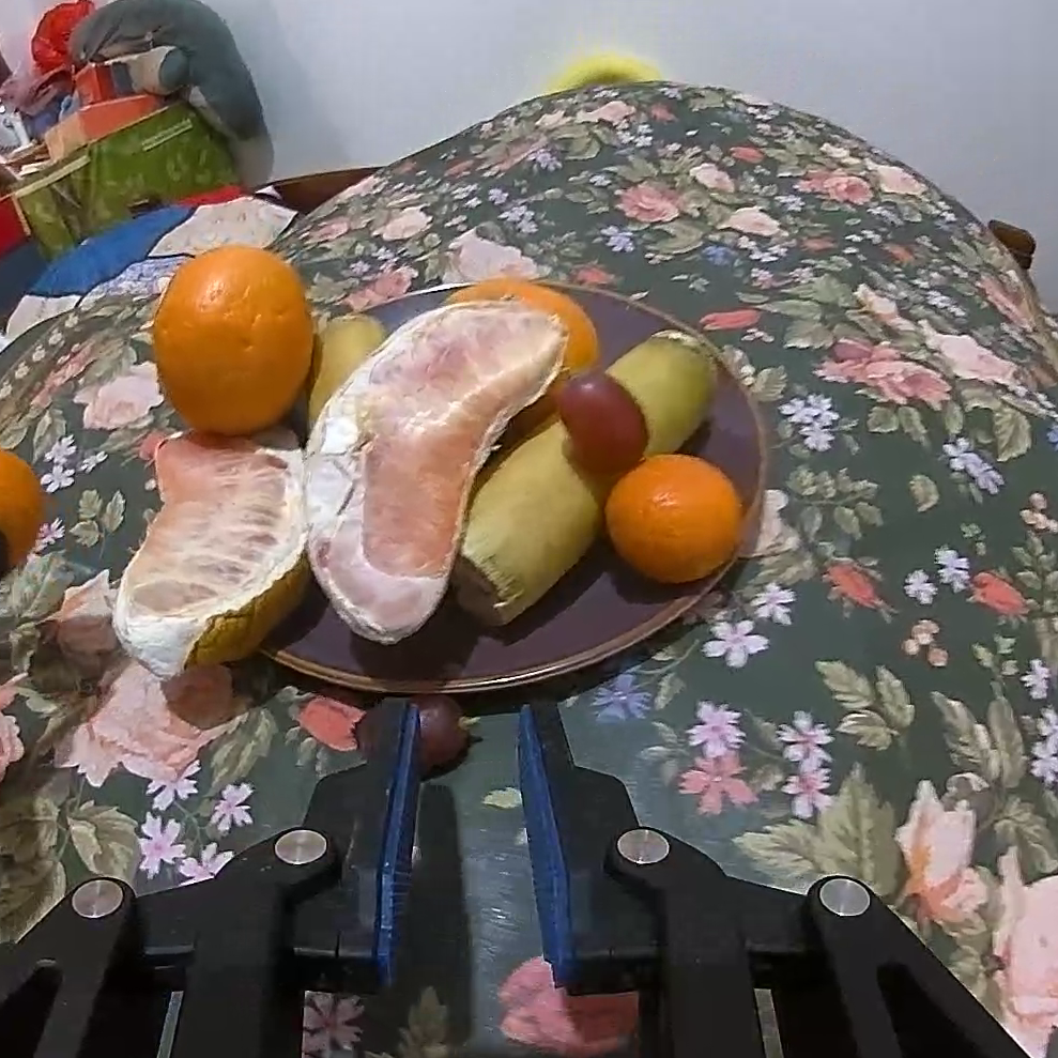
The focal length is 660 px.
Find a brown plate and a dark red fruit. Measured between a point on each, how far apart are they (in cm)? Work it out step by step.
Brown plate: pixel (601, 608), depth ≈ 16.5 cm
Dark red fruit: pixel (601, 414), depth ≈ 15.2 cm
Offset in the image plane ≈ 4.7 cm
Depth offset = 16.5 − 15.2 = 1.3 cm
Distance = √(offset in the image plane² + depth offset²) = √(4.7² + 1.3²) = 4.9 cm
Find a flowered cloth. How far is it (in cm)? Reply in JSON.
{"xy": [959, 685], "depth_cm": 14.3}
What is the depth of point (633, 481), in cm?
15.7
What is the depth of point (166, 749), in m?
0.159
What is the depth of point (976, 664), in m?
0.146
